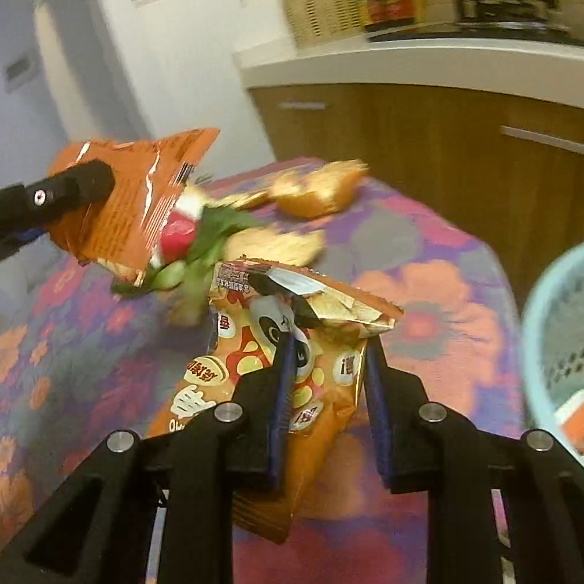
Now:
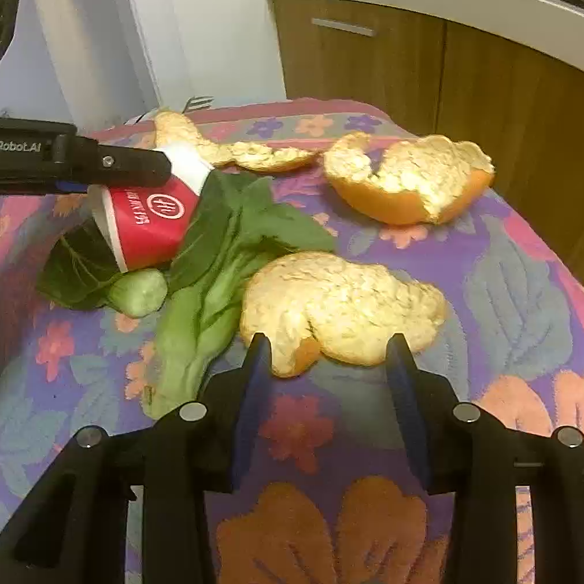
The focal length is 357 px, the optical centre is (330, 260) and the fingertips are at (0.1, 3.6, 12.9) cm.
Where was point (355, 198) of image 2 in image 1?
[287, 206]
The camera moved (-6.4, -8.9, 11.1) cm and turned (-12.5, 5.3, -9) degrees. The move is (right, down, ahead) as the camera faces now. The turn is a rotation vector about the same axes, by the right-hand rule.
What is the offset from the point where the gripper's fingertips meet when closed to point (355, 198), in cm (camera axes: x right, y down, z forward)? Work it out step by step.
Match in image 1: (287, 206)
Lens distortion: small
Corrected for the turn = (287, 206) rotated by (12.5, -5.3, 9) degrees = (265, 112)
Parallax in x = 265 - 355 = -90 px
Pixels from centre = 265 - 330 = -65 px
Depth = (focal length · move right - pixels from centre · move ahead) / parallax = (357 · (-6.4) - (-65) · 11.1) / (-90) = (-2284.8 - (-721.5)) / (-90) = -1563.3 / (-90) = 17.4 cm
Right of the camera = (x - centre x) · depth / focal length = (355 - 330) · 17.4 / 357 = 1.2 cm
Down from the camera = (y - centre y) · depth / focal length = (198 - 260) · 17.4 / 357 = -3.0 cm
Offset = (right, down, depth) - fingertips = (1.2, -3.0, 17.4) - (0.1, 3.6, 12.9) = (1.1, -6.6, 4.5) cm
Between the fingers? no
